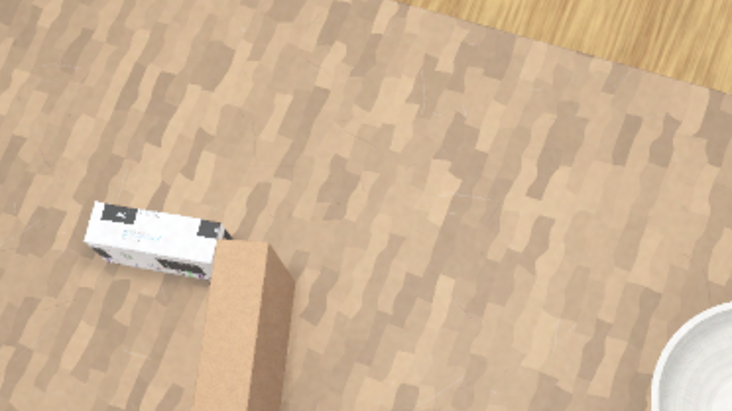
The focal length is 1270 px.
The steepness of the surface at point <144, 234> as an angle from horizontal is 0°.
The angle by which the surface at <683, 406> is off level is 33°.
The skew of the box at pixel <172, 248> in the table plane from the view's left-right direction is 12°.
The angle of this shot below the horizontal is 70°.
